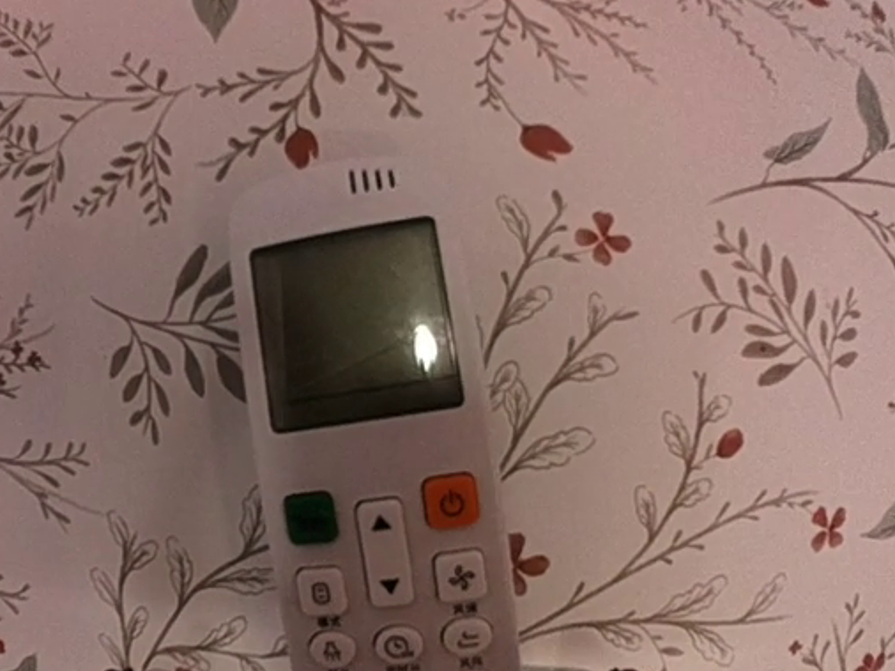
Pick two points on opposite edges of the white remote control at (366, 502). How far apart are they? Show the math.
Physical span ≈ 4.4 cm
Opposite edges: (265, 517), (495, 485)
Span in pixels = sqrt((495 - 265)^2 + (517 - 485)^2) = 232 px
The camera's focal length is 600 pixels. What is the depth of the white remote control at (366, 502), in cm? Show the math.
Distance from the camera = focal length * physical span / span in pixels = 600 * 4.4 / 232 = 11.4 cm
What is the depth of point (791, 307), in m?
0.12
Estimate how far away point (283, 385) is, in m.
0.11
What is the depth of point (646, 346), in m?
0.12
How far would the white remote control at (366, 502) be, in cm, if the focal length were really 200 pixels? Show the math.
Distance from the camera = focal length * physical span / span in pixels = 200 * 4.4 / 232 = 3.8 cm
